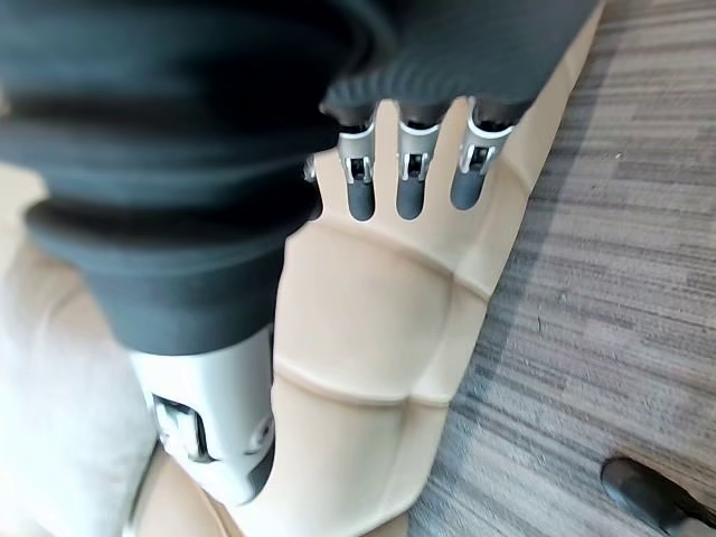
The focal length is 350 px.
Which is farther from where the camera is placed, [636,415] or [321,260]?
[636,415]

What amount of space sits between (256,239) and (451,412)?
27.65 inches

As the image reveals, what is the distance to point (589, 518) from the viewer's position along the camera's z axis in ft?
1.760

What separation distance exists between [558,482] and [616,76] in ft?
2.302

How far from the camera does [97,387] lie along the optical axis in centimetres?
49.3

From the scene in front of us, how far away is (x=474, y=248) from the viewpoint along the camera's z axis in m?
0.559

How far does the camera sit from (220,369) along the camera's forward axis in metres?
0.072

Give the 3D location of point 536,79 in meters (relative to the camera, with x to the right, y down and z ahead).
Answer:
(0.047, -0.050, 0.086)

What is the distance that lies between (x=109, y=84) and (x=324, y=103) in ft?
0.136

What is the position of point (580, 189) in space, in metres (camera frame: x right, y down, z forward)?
(0.416, -0.168, 0.616)

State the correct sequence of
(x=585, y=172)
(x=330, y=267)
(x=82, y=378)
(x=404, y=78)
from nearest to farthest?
1. (x=404, y=78)
2. (x=330, y=267)
3. (x=82, y=378)
4. (x=585, y=172)

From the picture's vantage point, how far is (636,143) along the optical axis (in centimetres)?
58.4

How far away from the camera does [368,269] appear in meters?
0.397

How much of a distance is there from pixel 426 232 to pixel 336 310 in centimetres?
15.4

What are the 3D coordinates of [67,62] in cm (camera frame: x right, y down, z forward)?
(-3.2, -2.6, 4.1)

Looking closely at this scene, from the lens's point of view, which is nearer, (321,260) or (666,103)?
(321,260)

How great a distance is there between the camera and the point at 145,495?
1.576ft

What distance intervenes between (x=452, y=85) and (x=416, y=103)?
0.016 metres

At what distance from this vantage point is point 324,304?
39.1 centimetres

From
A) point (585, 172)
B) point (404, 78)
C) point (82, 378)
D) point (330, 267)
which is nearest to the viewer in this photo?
point (404, 78)

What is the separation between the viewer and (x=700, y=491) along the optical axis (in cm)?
46.4

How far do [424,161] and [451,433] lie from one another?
637 millimetres

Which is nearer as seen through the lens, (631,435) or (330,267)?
(330,267)
